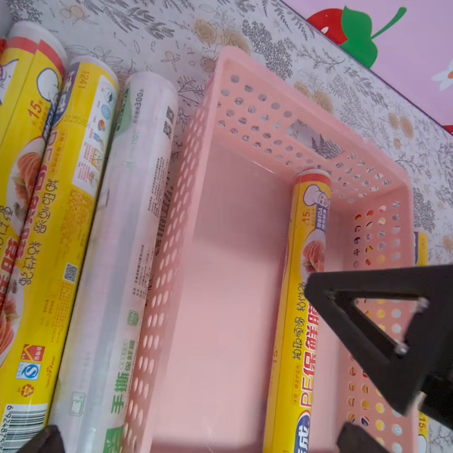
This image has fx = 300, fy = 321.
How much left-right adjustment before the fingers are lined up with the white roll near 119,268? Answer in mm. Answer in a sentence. For the fingers to line up with the white roll near 119,268, the hand should shift 59 millimetres to the left.
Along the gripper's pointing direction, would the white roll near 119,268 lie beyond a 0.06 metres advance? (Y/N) Y
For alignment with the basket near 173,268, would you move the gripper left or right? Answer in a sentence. Relative to the gripper, the basket near 173,268 is on the left.
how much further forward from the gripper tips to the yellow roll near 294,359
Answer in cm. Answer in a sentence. The forward offset of the yellow roll near 294,359 from the gripper's fingertips along the gripper's pointing direction is 14.3 centimetres.
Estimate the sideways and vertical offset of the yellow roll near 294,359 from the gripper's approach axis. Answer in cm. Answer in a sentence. The in-plane displacement from the gripper axis to the yellow roll near 294,359 amounts to 8.0 centimetres to the right and 10.5 centimetres down.
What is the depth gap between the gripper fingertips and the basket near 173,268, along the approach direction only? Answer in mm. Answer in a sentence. The basket near 173,268 lies ahead of the gripper tips, along the gripper axis, by 106 millimetres.
